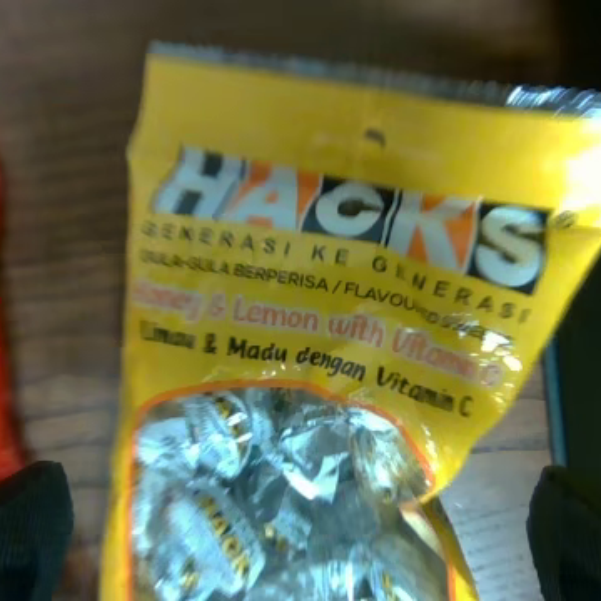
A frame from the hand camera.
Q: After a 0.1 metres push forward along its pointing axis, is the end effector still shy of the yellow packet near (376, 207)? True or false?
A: False.
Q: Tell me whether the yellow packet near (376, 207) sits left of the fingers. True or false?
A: False.
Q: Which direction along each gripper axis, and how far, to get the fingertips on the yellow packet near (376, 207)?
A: Right: 0.018 metres, up: 0.038 metres, forward: 0.045 metres.
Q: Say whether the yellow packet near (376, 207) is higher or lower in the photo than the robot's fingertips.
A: Higher.
